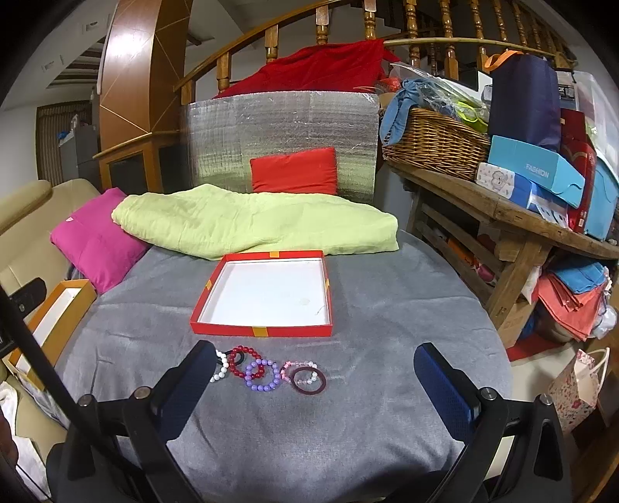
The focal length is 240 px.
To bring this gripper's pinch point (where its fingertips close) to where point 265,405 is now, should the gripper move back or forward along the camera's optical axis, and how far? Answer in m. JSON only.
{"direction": "forward", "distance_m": 0.174}

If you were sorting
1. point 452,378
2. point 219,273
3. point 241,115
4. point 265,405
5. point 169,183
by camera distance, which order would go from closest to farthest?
point 452,378 → point 265,405 → point 219,273 → point 241,115 → point 169,183

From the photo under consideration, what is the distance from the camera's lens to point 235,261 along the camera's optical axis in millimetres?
626

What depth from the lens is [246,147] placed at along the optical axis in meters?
1.039

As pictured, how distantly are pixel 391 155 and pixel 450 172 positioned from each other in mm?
246

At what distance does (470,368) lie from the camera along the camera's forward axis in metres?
0.344

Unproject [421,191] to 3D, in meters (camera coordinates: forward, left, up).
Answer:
(1.110, -0.569, 0.431)

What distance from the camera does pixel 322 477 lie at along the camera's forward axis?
21.7 centimetres

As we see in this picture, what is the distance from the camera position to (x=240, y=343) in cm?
39.8

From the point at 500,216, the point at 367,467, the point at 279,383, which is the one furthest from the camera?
the point at 500,216

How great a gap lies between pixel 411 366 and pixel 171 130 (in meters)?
1.401

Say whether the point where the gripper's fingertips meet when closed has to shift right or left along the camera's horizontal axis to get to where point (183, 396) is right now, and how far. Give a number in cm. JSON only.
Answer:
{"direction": "left", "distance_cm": 5.1}

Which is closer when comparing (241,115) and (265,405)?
(265,405)

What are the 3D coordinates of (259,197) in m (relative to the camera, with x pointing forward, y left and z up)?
(0.886, 0.214, 0.296)

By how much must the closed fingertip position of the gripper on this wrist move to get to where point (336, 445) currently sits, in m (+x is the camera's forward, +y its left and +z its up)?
(0.128, -0.030, -0.194)

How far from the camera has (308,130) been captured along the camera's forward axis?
39.50 inches

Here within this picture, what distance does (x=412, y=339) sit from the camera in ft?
1.340

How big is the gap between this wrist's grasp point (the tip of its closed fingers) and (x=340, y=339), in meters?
0.296

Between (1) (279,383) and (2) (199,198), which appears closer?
(1) (279,383)

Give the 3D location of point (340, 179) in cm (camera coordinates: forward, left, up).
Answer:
(112.6, -13.5, 47.1)

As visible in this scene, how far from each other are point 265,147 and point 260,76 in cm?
38.9

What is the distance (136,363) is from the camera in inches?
13.03

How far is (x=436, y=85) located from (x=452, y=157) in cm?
26.5

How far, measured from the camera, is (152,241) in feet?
1.968

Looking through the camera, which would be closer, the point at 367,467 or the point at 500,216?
the point at 367,467

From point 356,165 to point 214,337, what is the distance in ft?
3.364

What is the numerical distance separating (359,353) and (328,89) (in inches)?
44.40
